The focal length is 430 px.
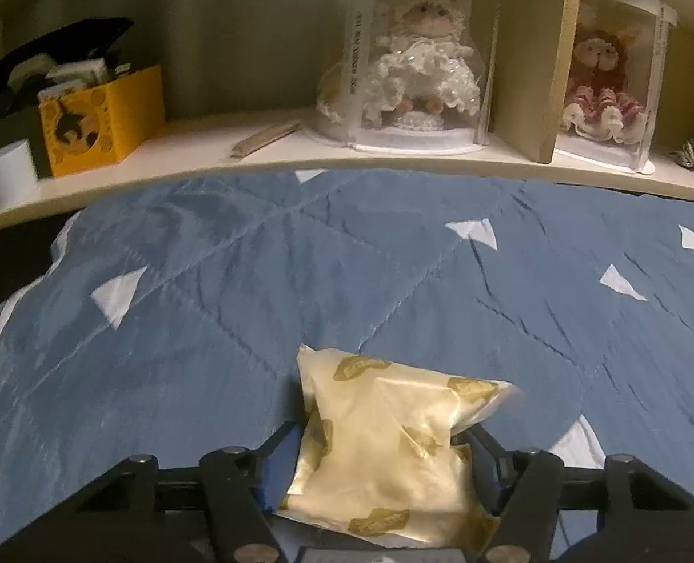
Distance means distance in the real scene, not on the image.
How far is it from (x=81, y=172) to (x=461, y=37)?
408 mm

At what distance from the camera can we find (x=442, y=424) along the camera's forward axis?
0.13 meters

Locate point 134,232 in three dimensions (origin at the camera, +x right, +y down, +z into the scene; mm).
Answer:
(-144, -36, 263)

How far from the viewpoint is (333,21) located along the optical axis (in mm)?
351

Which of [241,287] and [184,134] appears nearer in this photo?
[241,287]

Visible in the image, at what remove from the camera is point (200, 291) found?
0.21 m

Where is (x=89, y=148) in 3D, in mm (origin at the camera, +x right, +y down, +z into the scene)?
(-272, -147, 375)

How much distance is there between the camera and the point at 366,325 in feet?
0.66

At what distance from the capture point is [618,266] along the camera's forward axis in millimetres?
264

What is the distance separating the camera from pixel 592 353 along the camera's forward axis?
0.20 metres

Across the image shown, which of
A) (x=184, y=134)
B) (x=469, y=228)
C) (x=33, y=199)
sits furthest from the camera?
(x=184, y=134)

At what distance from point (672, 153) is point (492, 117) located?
0.37m

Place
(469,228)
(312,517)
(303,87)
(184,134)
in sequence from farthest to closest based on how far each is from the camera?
(303,87), (184,134), (469,228), (312,517)

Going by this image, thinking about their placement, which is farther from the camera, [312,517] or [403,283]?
[403,283]

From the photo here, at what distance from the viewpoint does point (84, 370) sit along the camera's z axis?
17.1cm

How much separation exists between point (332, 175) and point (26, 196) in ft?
1.07

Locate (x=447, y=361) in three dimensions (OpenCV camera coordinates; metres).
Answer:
(0.046, 0.036, 0.188)

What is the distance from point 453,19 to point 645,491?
1.343 ft

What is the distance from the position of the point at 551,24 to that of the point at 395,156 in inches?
7.85

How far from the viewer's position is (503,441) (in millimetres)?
158

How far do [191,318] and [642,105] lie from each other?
49.1 centimetres

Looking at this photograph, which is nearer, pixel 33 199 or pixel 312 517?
pixel 312 517

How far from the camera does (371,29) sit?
13.28 inches
